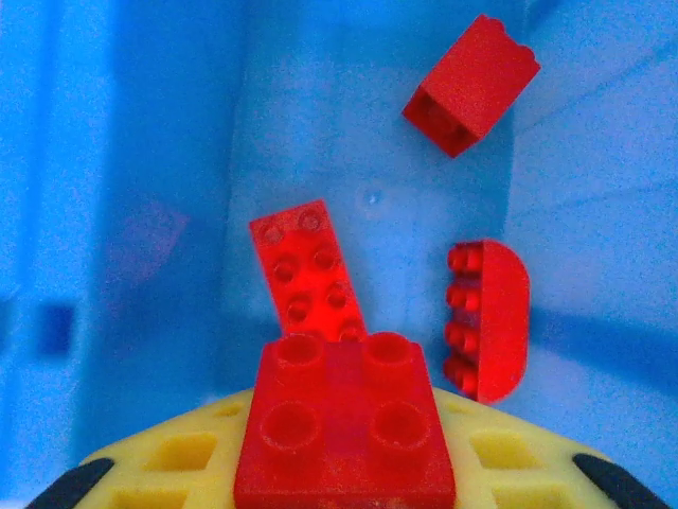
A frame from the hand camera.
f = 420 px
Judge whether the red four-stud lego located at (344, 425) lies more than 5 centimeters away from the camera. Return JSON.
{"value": true}

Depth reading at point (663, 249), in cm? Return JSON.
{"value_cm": 11.0}

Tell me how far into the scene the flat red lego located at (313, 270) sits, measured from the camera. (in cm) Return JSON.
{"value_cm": 16.5}

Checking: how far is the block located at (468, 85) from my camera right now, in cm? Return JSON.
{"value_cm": 15.9}

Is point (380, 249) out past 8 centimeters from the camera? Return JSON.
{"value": true}

